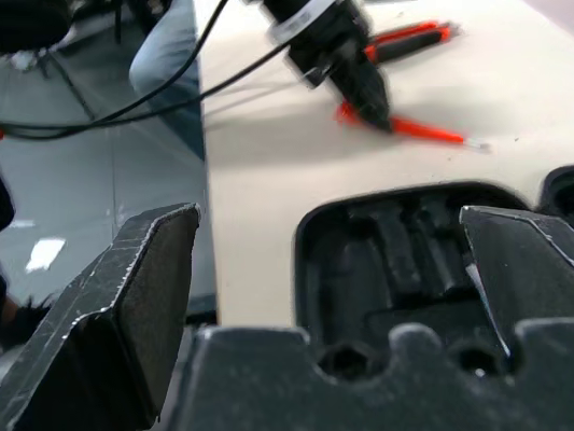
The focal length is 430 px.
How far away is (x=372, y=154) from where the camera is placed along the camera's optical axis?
0.32m

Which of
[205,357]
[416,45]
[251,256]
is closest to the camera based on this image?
[205,357]

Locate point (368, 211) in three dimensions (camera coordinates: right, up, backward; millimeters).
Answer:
(49, 2, -253)

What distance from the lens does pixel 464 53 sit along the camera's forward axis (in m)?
0.41

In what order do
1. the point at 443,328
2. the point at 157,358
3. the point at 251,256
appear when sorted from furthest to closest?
1. the point at 251,256
2. the point at 443,328
3. the point at 157,358

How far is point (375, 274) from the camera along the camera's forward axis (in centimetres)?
24.1

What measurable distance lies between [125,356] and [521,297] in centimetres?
6.8

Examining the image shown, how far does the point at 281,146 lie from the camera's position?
0.34m

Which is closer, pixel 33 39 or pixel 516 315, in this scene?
pixel 516 315

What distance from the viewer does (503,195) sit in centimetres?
24.5

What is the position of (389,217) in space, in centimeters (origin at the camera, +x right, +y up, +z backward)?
(6.0, -0.1, -25.0)

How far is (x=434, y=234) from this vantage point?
245mm

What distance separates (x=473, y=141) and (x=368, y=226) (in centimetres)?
12.8

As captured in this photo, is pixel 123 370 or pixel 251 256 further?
pixel 251 256

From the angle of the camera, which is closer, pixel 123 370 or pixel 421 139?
pixel 123 370

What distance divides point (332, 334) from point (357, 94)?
0.606ft

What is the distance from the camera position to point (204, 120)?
1.250 ft

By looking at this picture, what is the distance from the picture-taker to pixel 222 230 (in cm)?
28.8

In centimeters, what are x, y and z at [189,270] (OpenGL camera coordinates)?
(-2.1, -1.2, -9.5)

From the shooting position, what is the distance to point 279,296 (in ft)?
0.81

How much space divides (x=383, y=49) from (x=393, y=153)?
14.1 centimetres

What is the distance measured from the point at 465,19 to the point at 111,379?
52.2 centimetres

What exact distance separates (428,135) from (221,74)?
21.8 centimetres
